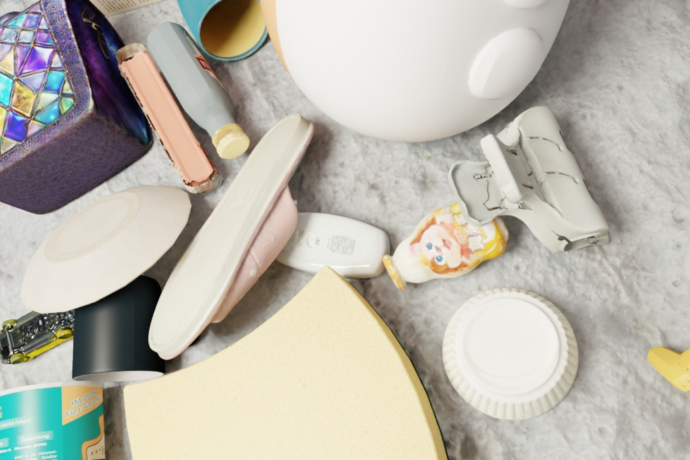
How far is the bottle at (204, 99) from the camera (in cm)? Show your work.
Opposite edges: (158, 25), (239, 156)
Actual span across the line of sight: about 16.5 cm
Span in the image = sqrt((239 - 158)^2 + (156 - 25)^2) = 154 px
Focal length: about 620 px
Distance = focal length * actual span / span in the image = 620 * 16.5 / 154 = 66.4 cm
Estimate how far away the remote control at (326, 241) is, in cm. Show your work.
Opposite edges: (290, 238), (390, 252)
Actual span across the line of sight: about 9.8 cm
Span in the image = sqrt((390 - 290)^2 + (252 - 238)^2) = 101 px
Distance = focal length * actual span / span in the image = 620 * 9.8 / 101 = 60.2 cm
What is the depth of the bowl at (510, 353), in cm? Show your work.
Opposite edges: (442, 353), (578, 353)
Actual span across the line of sight: about 11.4 cm
Span in the image = 578 - 442 = 136 px
Distance = focal length * actual span / span in the image = 620 * 11.4 / 136 = 52.0 cm
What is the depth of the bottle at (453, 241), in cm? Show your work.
Opposite edges: (391, 278), (501, 219)
Actual span across the line of sight: about 11.2 cm
Span in the image = sqrt((501 - 391)^2 + (278 - 219)^2) = 125 px
Distance = focal length * actual span / span in the image = 620 * 11.2 / 125 = 55.6 cm
